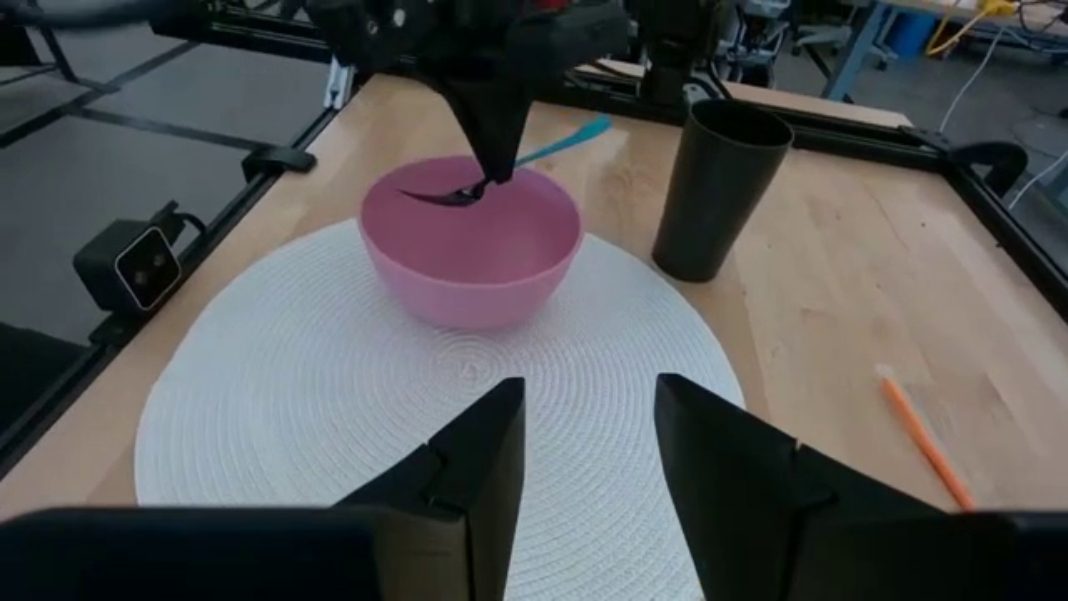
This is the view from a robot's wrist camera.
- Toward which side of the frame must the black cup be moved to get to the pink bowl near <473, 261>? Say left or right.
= left
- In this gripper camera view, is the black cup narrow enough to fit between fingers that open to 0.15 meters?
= yep
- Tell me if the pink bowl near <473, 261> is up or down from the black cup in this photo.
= down
